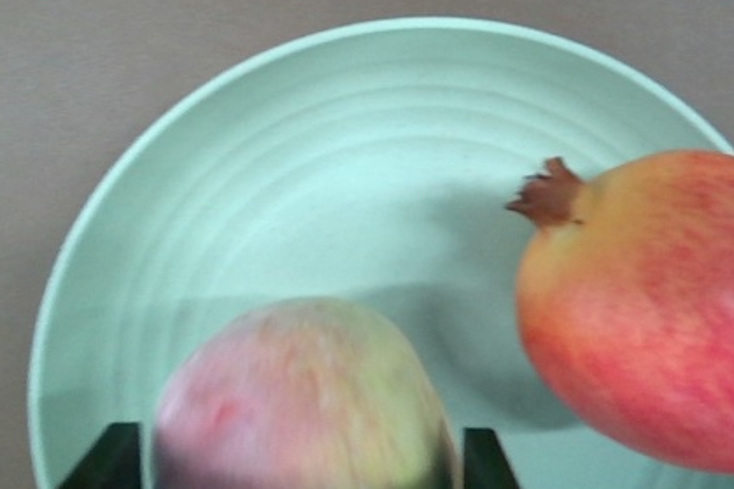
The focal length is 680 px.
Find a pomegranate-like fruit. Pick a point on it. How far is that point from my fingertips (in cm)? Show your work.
Where the fingertips would meet: at (306, 453), depth ~ 16.4 cm
Pomegranate-like fruit: at (691, 295), depth ~ 14.0 cm
Ahead = object depth - fingertip depth = 14.0 - 16.4 = -2.4 cm
Right of the fingertips ~ 8.1 cm
Down from the fingertips ~ -4.1 cm
Straight-line distance = sqrt(ahead**2 + right**2 + down**2) = sqrt((-2.4)**2 + 8.1**2 + (-4.1)**2) = 9.4 cm
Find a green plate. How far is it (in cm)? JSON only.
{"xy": [352, 160], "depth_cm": 20.8}
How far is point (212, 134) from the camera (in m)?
0.197
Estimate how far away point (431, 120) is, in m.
0.204
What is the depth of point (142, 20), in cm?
21.5
